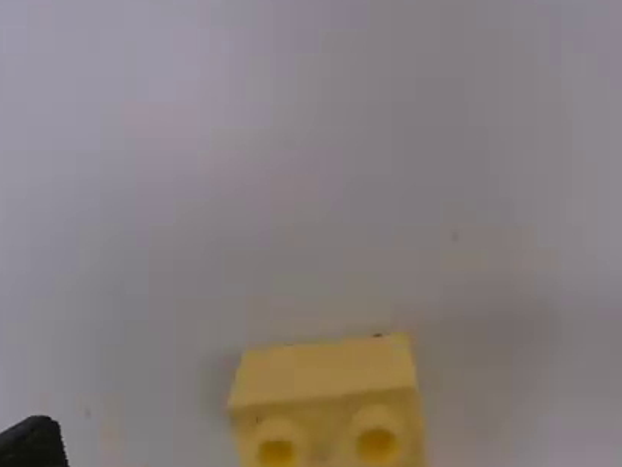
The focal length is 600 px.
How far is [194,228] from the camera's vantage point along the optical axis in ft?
0.359

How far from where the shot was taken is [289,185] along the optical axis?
10.6 cm

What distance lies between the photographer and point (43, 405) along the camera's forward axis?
0.402 ft

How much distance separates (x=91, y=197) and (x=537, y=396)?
0.093 m

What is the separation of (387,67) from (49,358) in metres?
0.085

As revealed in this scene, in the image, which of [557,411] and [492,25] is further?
[557,411]

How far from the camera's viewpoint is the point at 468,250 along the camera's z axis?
0.349ft

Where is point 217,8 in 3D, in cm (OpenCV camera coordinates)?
(-1.5, -3.7, 9.7)

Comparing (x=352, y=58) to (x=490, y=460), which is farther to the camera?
(x=490, y=460)

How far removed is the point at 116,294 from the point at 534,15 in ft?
0.291

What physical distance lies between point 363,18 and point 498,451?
0.087m

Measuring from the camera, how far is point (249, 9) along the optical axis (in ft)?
0.318

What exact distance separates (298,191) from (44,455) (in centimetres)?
5.8

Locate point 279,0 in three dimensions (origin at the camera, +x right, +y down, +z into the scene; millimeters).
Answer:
(-5, -38, 96)

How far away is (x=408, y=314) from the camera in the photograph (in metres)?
0.112

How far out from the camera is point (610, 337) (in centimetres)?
10.9

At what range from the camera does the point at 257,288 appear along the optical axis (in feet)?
0.368

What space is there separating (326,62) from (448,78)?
20 mm

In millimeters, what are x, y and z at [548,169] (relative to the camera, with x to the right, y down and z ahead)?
(41, -11, 100)

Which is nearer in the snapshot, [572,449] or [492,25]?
[492,25]

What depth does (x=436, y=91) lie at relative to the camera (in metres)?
0.098
